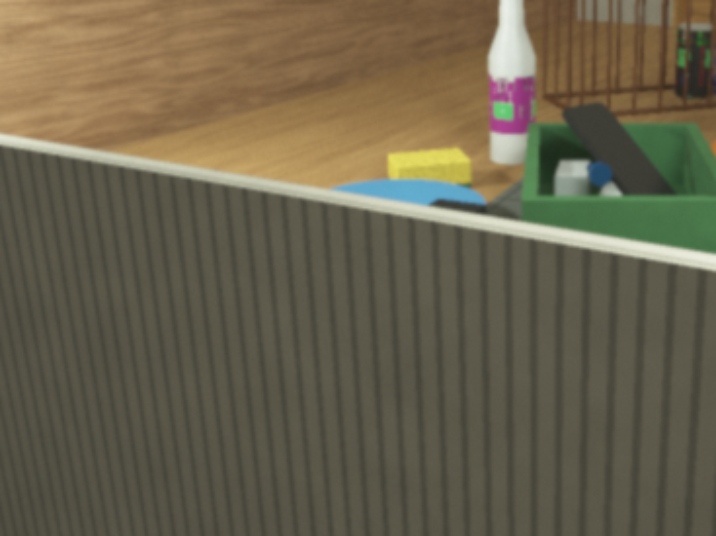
extra depth of point [531, 76] over point [695, 238] (millimeters): 374
camera depth of the bottle located at [512, 80] (millimeters): 1212
3D distance between point [594, 482] and the bottle located at [512, 80] (millimeters): 773
